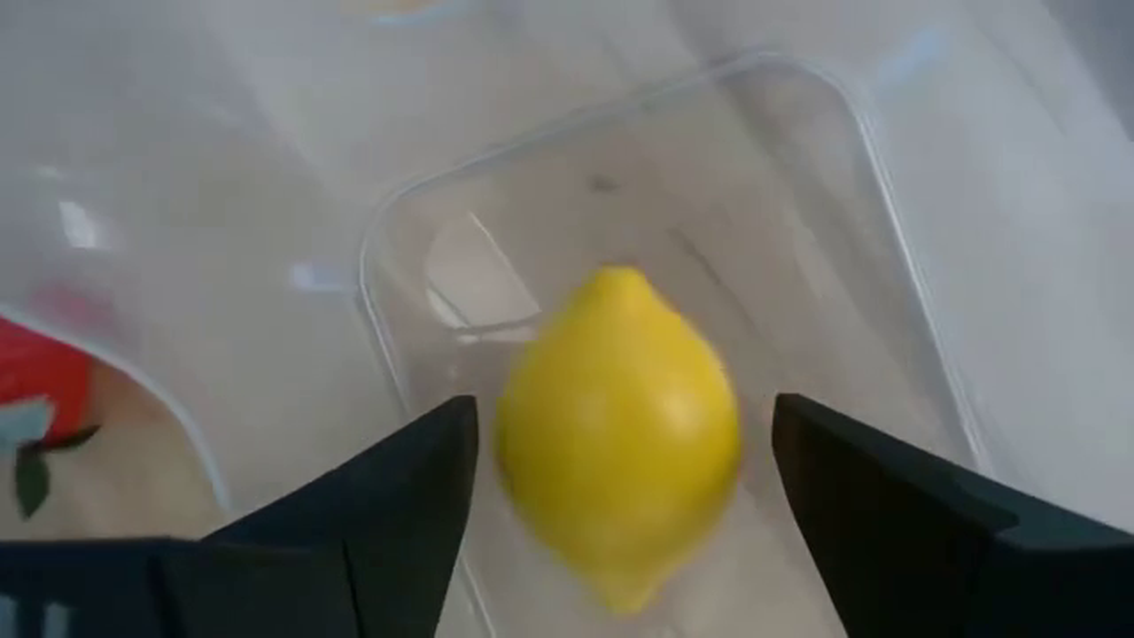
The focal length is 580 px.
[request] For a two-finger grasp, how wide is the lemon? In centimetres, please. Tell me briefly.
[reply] About 4.9 cm across.
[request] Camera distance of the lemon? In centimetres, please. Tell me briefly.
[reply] Estimated at 10.0 cm.
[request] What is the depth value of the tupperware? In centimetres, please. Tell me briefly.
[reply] About 13.0 cm.
